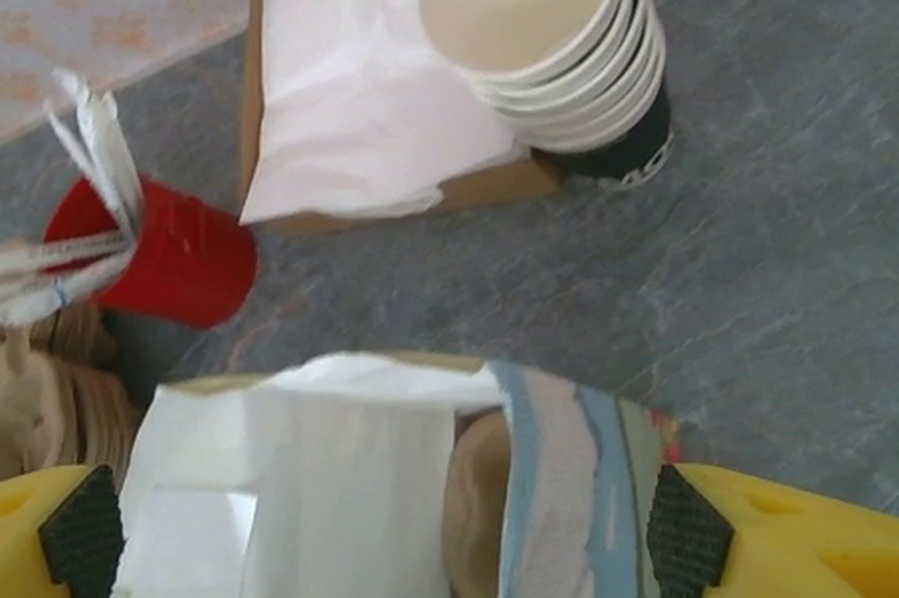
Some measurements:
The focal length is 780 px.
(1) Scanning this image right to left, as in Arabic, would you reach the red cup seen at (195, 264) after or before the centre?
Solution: After
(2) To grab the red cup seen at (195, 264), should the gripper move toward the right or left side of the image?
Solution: Left
